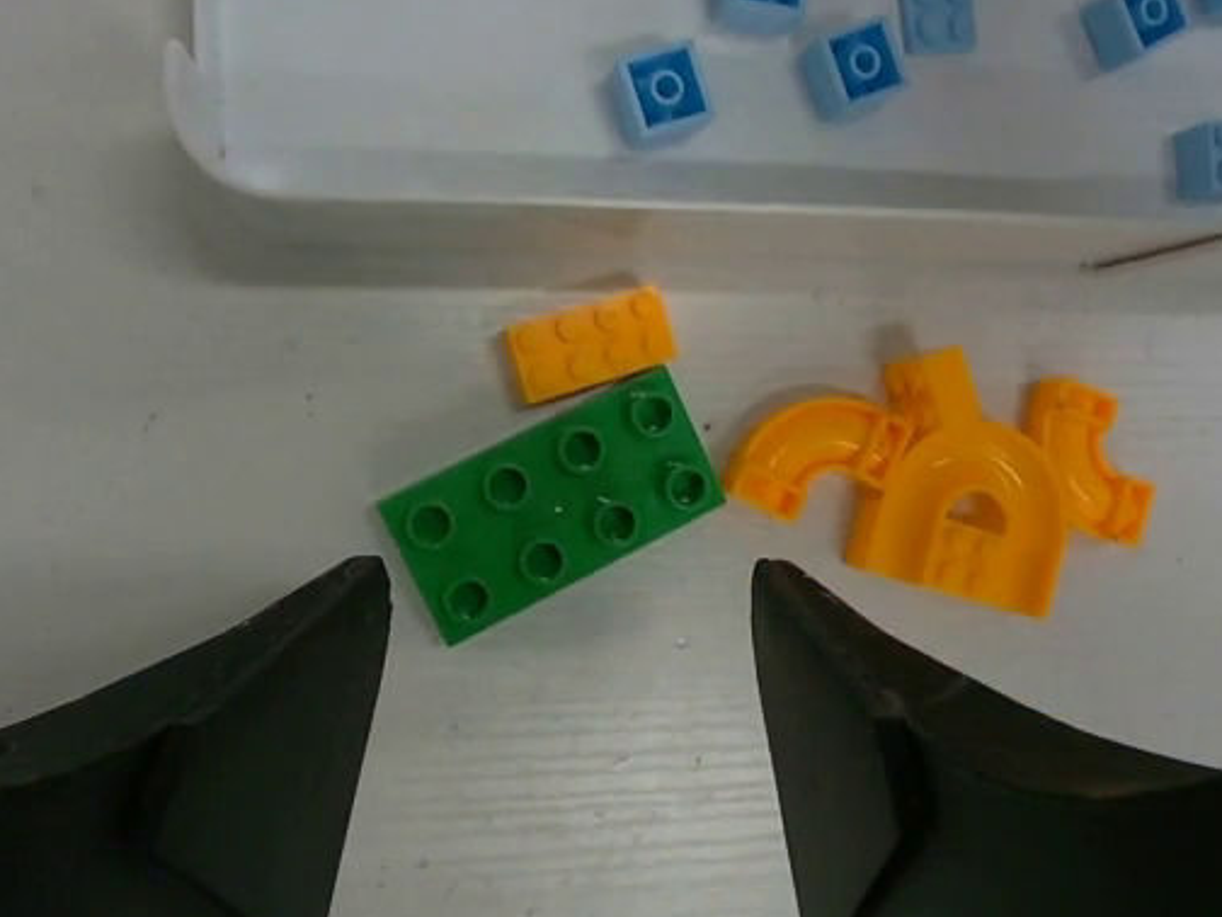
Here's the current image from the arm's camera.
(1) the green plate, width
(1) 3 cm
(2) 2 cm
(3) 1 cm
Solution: 1
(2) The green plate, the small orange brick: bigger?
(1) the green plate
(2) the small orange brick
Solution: 1
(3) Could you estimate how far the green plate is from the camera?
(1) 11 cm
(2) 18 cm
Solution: 2
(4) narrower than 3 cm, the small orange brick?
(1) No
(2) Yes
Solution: 2
